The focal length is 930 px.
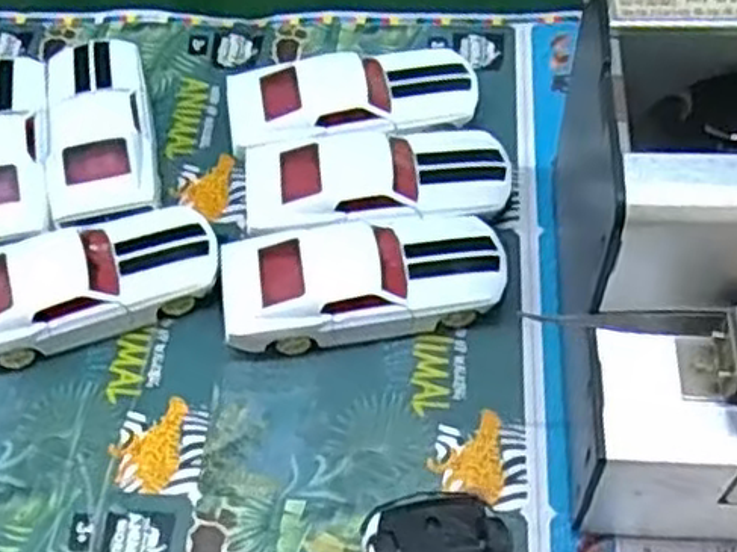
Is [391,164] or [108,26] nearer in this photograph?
[391,164]

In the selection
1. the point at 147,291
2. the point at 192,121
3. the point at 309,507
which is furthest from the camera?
the point at 192,121

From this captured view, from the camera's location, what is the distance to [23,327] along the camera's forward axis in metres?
0.412

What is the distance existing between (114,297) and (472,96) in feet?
0.692

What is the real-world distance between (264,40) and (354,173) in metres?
0.143

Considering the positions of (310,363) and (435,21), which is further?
(435,21)

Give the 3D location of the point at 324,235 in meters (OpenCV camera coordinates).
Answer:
(-0.020, -0.019, 0.423)

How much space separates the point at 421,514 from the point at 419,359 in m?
0.101

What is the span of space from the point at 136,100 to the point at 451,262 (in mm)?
189

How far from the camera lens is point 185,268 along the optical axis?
0.439 meters

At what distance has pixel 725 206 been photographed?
290 mm

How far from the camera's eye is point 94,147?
0.470 m

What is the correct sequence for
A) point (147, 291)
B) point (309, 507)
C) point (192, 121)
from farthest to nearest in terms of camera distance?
point (192, 121) > point (147, 291) > point (309, 507)

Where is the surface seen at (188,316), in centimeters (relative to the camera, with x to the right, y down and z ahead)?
(-8.6, 2.0, 44.3)

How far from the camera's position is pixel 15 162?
45.9 centimetres

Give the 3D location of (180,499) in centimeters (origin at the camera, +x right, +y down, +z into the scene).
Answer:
(-8.0, 9.6, 39.4)

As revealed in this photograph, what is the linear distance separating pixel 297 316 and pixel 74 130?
164 millimetres

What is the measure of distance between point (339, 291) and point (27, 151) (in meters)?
0.182

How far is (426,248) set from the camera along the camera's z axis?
430 millimetres

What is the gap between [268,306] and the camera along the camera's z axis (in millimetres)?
409

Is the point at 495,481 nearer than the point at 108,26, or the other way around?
the point at 495,481

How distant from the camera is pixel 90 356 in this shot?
1.425 feet

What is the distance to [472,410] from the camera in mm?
411
